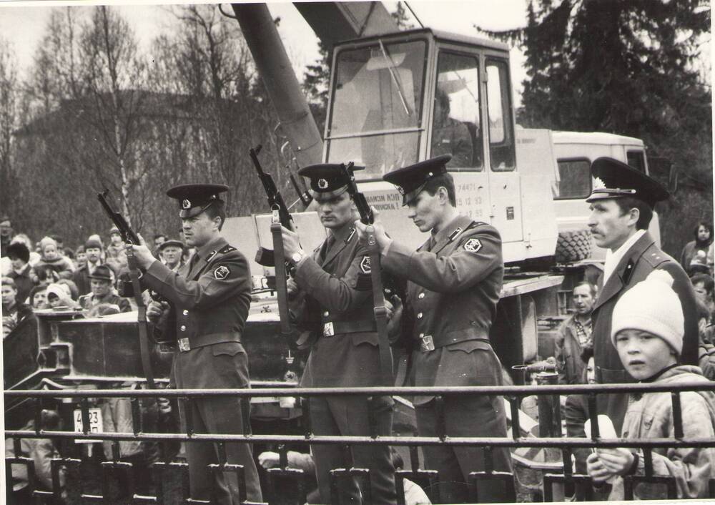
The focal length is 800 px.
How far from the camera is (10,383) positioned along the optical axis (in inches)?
224

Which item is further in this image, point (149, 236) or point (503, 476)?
point (149, 236)

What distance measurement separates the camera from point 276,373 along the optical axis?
494 centimetres

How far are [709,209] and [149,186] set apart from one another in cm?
536

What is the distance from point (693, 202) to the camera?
6887 mm

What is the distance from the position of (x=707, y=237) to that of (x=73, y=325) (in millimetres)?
4594

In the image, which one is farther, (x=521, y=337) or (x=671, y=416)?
(x=521, y=337)

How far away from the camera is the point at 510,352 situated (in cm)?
570

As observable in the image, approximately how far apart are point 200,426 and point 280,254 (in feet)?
3.45

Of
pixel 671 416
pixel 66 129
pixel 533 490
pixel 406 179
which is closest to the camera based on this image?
pixel 671 416

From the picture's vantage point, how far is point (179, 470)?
300 centimetres

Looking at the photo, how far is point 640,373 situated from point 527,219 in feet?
12.6

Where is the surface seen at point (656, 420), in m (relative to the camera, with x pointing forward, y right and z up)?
(2.43, 0.90, -0.51)

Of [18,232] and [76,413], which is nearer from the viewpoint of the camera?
[76,413]

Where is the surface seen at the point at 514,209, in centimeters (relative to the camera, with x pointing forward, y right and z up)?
(603, 118, 33)

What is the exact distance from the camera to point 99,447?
3455 mm

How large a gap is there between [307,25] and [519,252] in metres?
2.42

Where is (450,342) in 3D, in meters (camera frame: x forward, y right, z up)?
(3.30, 0.38, -0.37)

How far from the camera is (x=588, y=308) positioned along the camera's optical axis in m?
5.23

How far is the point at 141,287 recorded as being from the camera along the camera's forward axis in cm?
388

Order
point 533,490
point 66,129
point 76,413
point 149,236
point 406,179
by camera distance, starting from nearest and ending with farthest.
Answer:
point 406,179, point 533,490, point 76,413, point 66,129, point 149,236

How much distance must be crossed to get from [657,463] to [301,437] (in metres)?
1.13

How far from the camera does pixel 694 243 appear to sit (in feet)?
20.3
